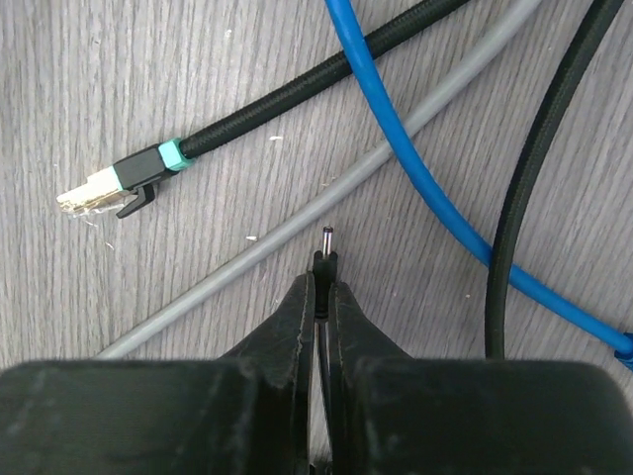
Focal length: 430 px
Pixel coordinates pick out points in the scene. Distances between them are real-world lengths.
distance from the point at (x=406, y=87) to the point at (x=129, y=82):
8.4 centimetres.
the point at (x=33, y=380) camera depth:
3.4 centimetres.
the point at (x=160, y=126) distance to camera:
13.6 centimetres.
